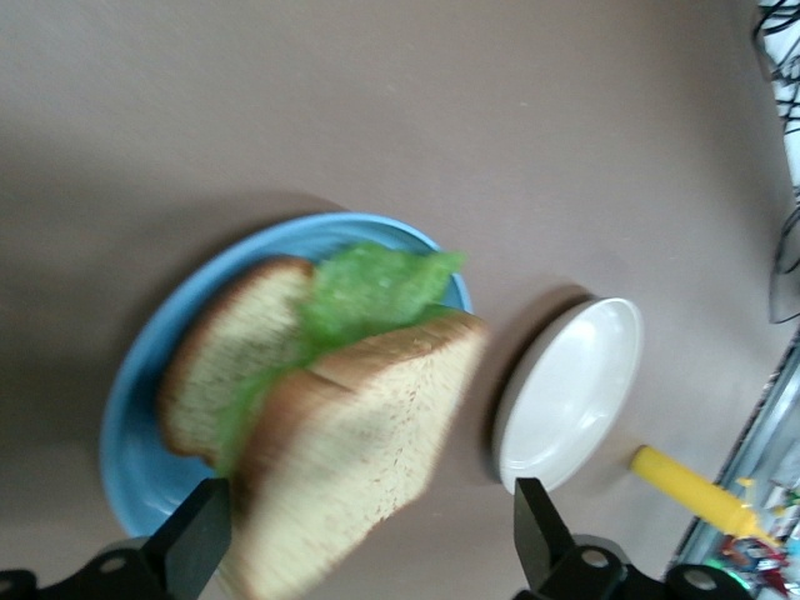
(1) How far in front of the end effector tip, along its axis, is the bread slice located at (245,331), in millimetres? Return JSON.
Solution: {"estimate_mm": 49}
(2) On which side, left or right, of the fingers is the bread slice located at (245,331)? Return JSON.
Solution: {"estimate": "left"}
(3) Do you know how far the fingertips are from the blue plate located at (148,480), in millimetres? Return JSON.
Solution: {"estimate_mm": 115}
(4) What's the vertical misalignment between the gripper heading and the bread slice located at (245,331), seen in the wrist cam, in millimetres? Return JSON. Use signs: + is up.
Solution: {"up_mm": 47}
